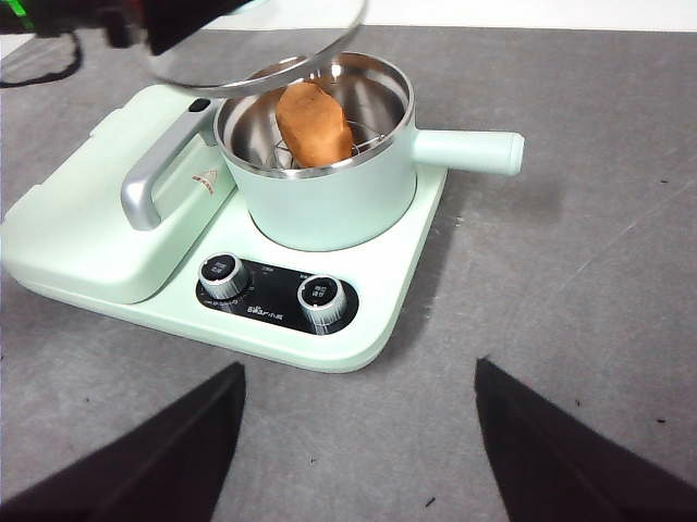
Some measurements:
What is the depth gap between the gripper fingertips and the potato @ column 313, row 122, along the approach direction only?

28.9 cm

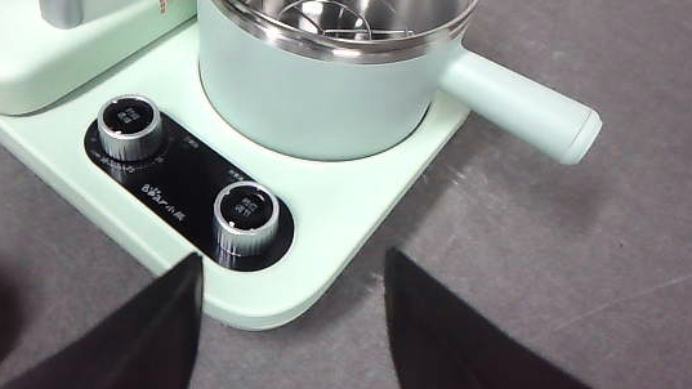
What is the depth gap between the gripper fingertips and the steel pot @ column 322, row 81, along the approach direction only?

17.3 cm

